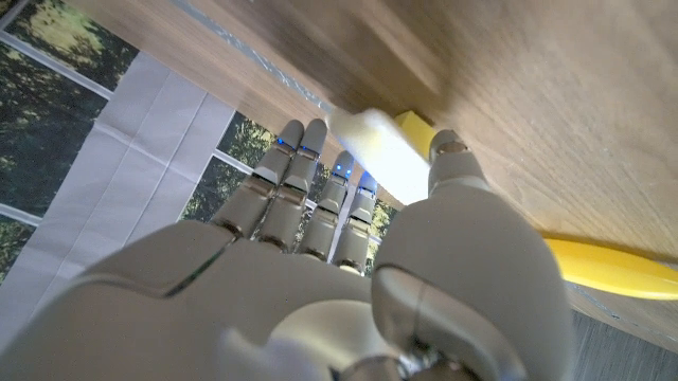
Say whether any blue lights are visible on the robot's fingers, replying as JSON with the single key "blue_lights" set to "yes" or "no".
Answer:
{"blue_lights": "yes"}
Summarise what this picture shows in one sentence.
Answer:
A grey robotic hand reaches towards a blurry white object and a yellow object by a wood-grain surface, with another smooth yellow object to the right and window-like panes showing foliage on the left.
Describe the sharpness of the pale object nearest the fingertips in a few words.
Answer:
Blurry, with soft edges
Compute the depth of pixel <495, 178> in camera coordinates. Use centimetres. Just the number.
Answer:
18.7
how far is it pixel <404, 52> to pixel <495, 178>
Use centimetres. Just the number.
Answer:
12.7
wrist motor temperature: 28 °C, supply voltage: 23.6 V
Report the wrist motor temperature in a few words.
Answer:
28 °C
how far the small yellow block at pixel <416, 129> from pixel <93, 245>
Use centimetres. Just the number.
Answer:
49.4
